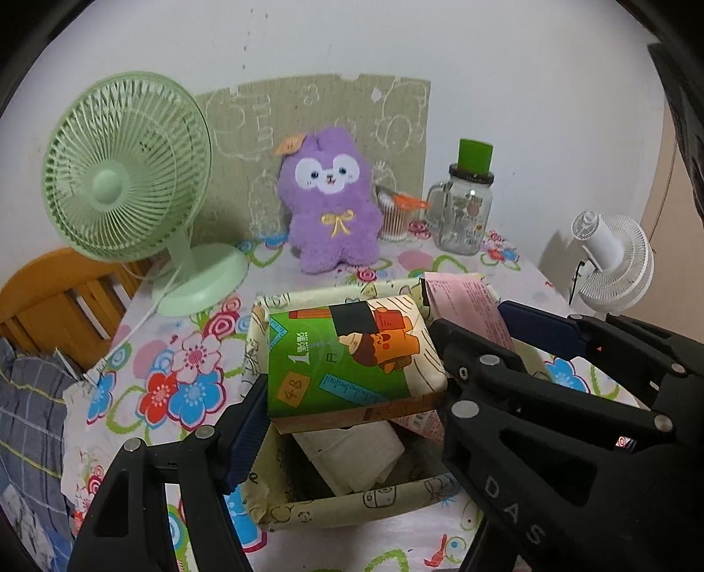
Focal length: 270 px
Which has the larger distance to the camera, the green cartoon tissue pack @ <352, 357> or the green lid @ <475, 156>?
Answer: green lid
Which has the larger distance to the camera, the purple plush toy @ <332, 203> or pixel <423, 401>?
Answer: purple plush toy @ <332, 203>
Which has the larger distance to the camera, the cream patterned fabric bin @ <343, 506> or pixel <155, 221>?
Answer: pixel <155, 221>
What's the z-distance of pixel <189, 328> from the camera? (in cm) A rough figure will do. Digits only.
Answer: 31
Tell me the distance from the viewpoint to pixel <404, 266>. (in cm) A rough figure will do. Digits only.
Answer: 40
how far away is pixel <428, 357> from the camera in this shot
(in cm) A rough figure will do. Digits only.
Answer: 11
